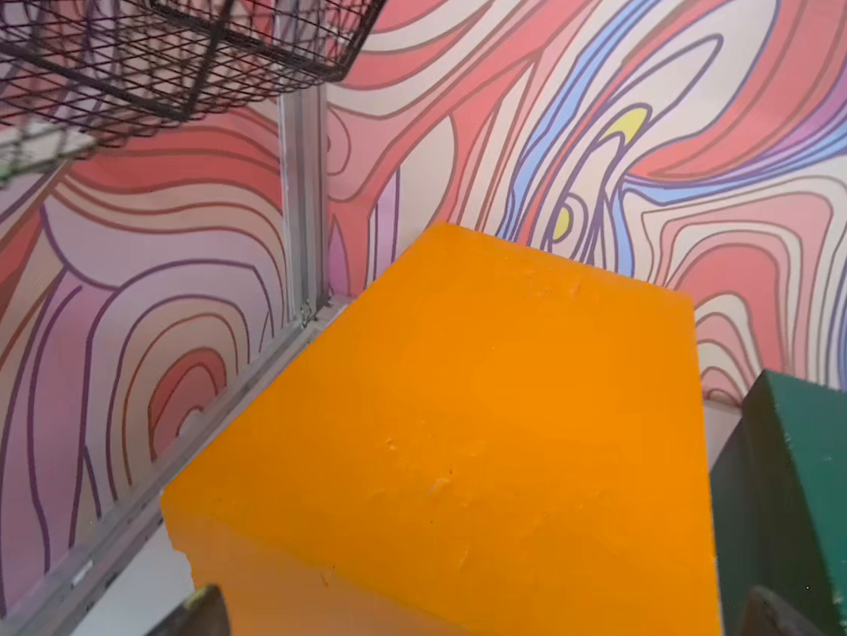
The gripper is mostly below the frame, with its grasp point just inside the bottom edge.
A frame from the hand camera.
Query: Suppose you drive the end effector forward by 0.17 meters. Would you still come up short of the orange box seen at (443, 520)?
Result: no
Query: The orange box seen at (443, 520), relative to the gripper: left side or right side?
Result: It's left for the orange box seen at (443, 520).
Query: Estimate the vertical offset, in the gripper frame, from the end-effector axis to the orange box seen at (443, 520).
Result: Move 0.095 meters down.
